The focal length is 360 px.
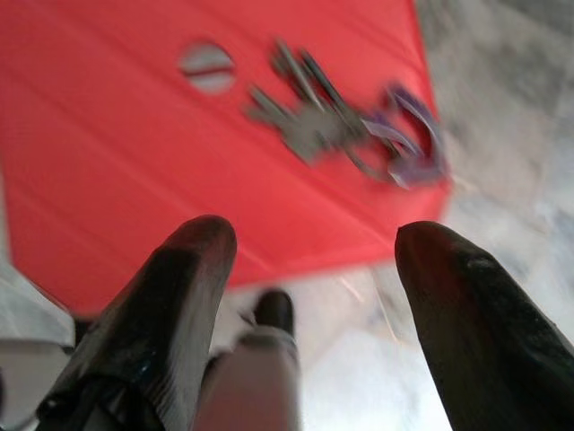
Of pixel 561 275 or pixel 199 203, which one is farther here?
pixel 561 275

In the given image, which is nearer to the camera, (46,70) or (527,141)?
(46,70)

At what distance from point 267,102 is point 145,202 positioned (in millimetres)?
87

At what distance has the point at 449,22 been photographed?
0.648 m

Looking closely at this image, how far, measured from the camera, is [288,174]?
197mm

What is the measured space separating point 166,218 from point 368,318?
511mm

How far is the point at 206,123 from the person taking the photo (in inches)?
7.82

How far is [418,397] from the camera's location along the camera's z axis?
621 millimetres

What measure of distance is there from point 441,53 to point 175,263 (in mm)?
718

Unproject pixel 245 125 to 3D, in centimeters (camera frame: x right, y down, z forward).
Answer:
(-2.2, -4.7, 19.8)

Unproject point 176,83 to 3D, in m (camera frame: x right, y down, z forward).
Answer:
(-0.061, -0.072, 0.201)

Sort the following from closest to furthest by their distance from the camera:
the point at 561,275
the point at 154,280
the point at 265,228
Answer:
the point at 154,280 → the point at 265,228 → the point at 561,275

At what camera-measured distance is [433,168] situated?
0.193 m

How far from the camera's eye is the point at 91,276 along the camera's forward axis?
0.200m

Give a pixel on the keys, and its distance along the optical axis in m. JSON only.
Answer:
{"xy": [345, 121], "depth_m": 0.197}

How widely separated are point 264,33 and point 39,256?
17.7 centimetres

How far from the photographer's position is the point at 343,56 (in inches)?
7.89

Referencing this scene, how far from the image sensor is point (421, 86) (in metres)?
0.200
